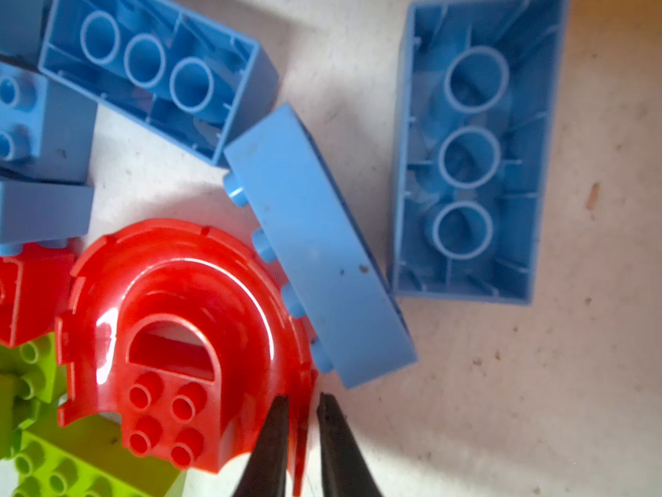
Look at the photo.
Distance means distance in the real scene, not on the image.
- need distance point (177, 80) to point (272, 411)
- 3.6 inches
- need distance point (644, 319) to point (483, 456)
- 2.4 inches
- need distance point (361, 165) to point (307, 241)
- 1.5 inches
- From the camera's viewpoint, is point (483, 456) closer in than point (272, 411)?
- No
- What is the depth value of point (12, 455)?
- 4.3 inches
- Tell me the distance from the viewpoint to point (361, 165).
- 3.7 inches
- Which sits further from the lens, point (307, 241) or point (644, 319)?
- Point (644, 319)
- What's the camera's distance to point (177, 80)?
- 3.0 inches
